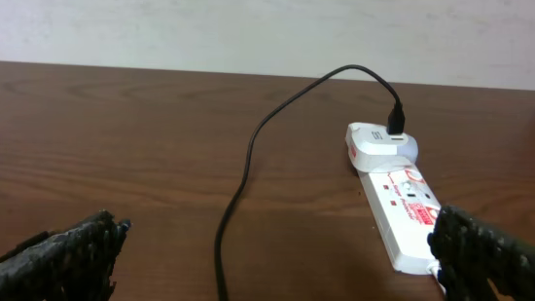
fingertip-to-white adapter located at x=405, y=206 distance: 25.2 cm
